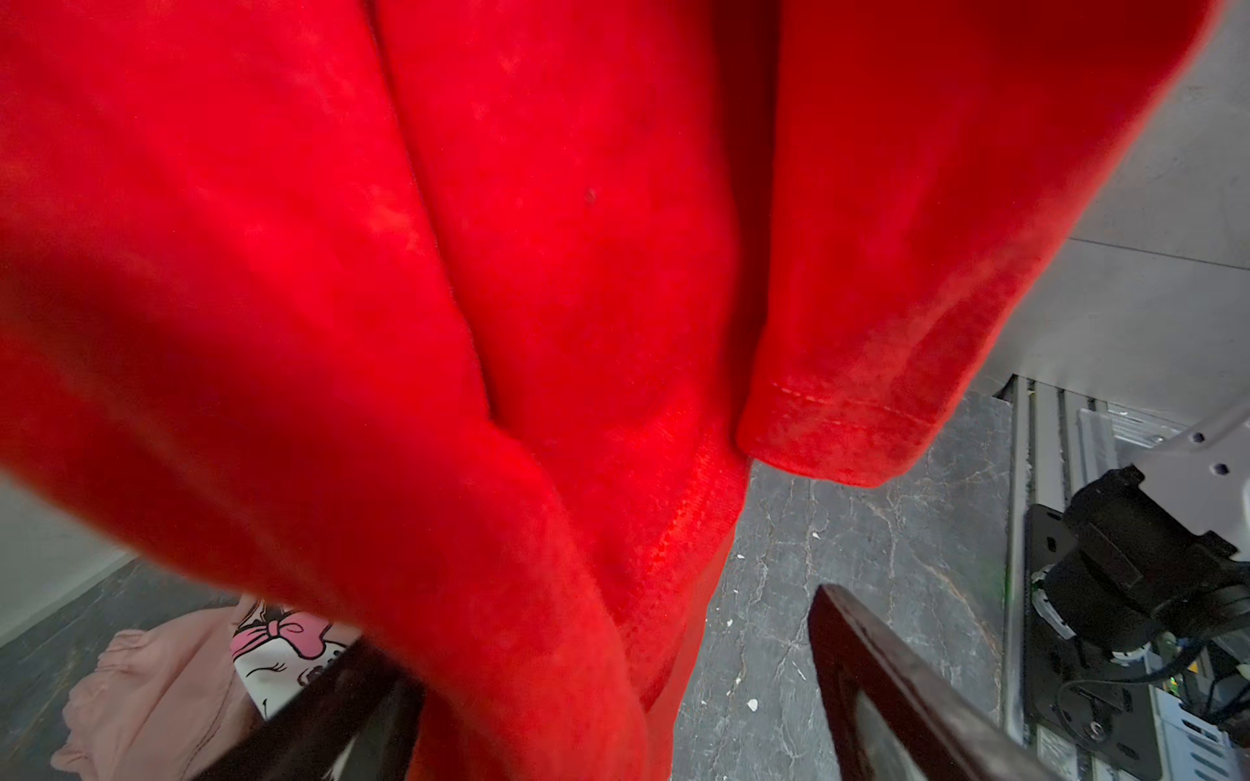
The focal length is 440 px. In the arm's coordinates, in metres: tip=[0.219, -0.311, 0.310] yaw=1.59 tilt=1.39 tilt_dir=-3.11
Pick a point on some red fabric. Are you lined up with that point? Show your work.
Red fabric: at (541, 270)
Where the gripper would land if lowered vertically: below the picture
Gap right in the picture ~ -0.008 m
Gap up in the picture ~ 0.018 m
Picture right, in the arm's axes = (cos(yaw), sin(yaw)) = (cos(1.59), sin(1.59)) = (-0.019, 1.000)
Picture up, in the arm's axes = (-sin(yaw), cos(yaw)) = (-1.000, -0.019)
Move = gap right * picture right + gap up * picture up = -0.008 * (-0.019, 1.000) + 0.018 * (-1.000, -0.019) = (-0.018, -0.008) m
Target = tip + move = (0.219, -0.311) + (-0.018, -0.008) = (0.201, -0.319) m
Distance to move = sqrt((-0.018)**2 + (-0.008)**2) = 0.01970 m
Lined up (within 0.02 m)? 0.01970 < 0.02, so yes
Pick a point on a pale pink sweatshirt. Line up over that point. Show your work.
Pale pink sweatshirt: at (148, 703)
Where the gripper would land if lowered vertically: below the picture
Gap right in the picture ~ -0.356 m
Gap up in the picture ~ 0.076 m
Picture right, in the arm's axes = (cos(yaw), sin(yaw)) = (cos(1.59), sin(1.59)) = (-0.019, 1.000)
Picture up, in the arm's axes = (-sin(yaw), cos(yaw)) = (-1.000, -0.019)
Move = gap right * picture right + gap up * picture up = -0.356 * (-0.019, 1.000) + 0.076 * (-1.000, -0.019) = (-0.069, -0.357) m
Target = tip + move = (0.219, -0.311) + (-0.069, -0.357) = (0.150, -0.668) m
Distance to move = sqrt((-0.069)**2 + (-0.357)**2) = 0.364 m
Lined up before the move (within 0.02 m)? 0.364 >= 0.02, so no
